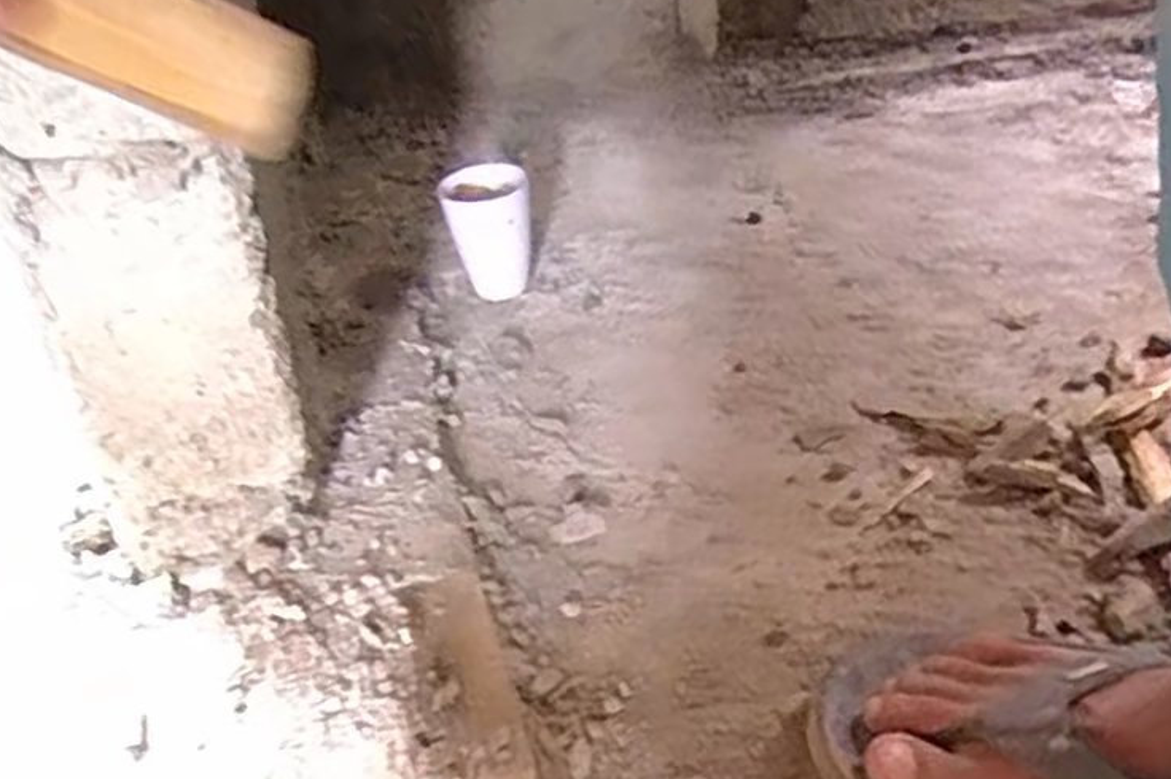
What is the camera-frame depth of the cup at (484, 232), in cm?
87.3
